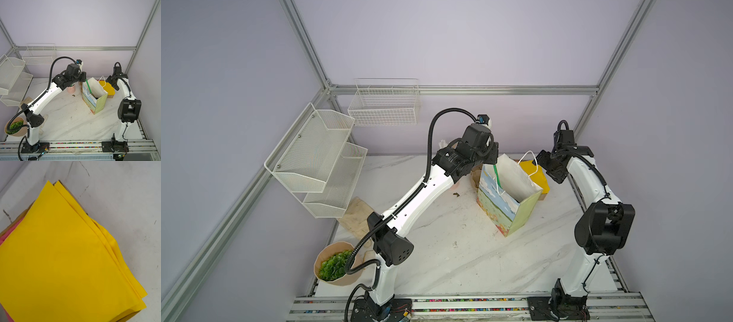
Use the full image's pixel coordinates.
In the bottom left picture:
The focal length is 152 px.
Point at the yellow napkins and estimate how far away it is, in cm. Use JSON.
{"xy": [57, 271], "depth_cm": 23.7}
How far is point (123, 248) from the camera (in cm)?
25.1
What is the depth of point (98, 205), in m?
0.26
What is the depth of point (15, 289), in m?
0.26
